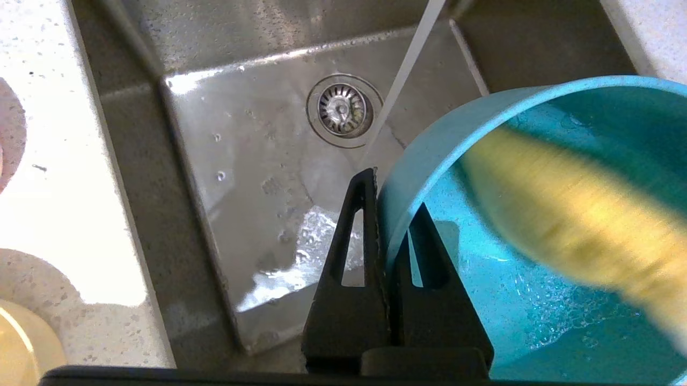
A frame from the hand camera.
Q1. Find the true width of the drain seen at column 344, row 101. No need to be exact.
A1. 10 cm

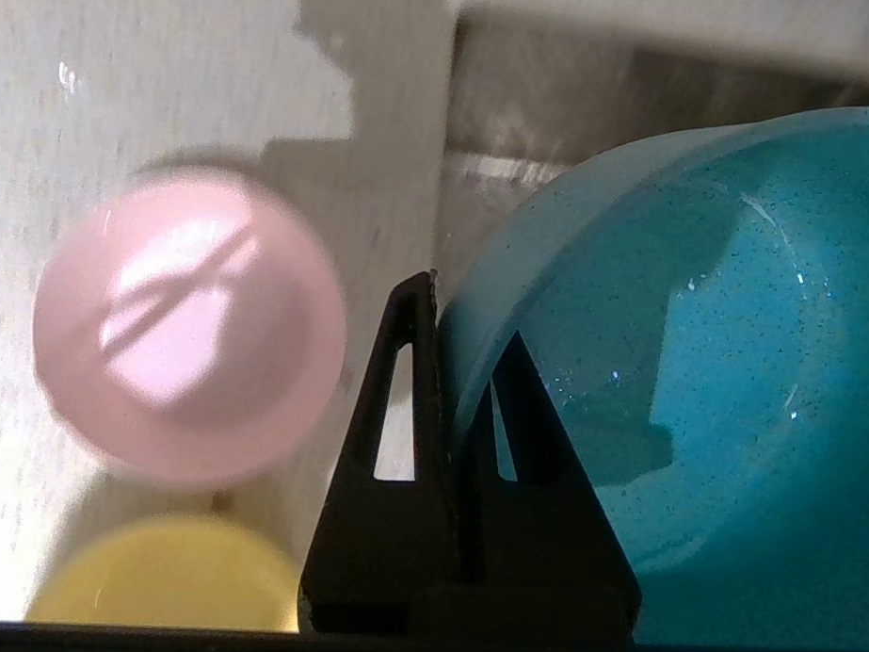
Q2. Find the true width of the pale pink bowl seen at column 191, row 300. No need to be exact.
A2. 12 cm

